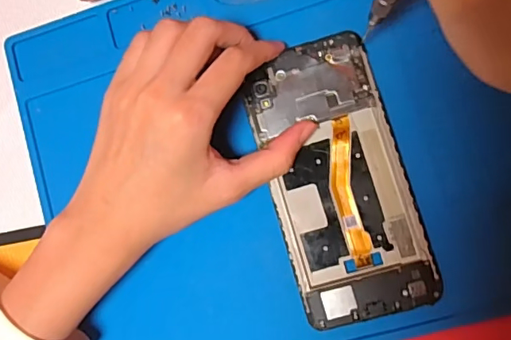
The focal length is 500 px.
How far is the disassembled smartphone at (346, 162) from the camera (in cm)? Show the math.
Edges: (299, 45), (380, 317)
Physical size parallel to the image plane ≈ 15.2 cm
Apparent size = √((380 - 299)² + (317 - 45)²) = 284 px
Distance from the camera = focal length × physical size / apparent size = 500 × 15.2 / 284 = 26.8 cm
